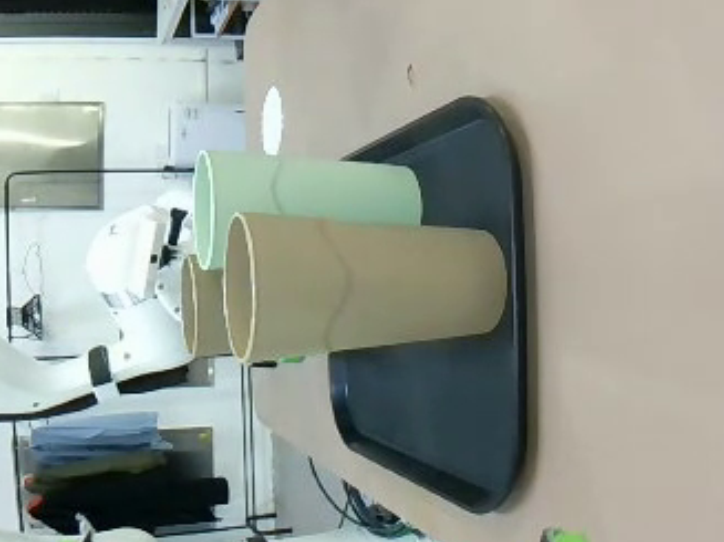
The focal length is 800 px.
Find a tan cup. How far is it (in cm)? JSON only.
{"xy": [315, 286], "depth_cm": 42.6}
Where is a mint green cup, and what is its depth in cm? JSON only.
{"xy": [366, 193], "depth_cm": 56.3}
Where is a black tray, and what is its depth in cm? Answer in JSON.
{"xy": [435, 410], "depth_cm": 56.5}
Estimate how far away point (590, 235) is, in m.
0.394
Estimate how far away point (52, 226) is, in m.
4.130
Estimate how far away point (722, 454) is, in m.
0.306
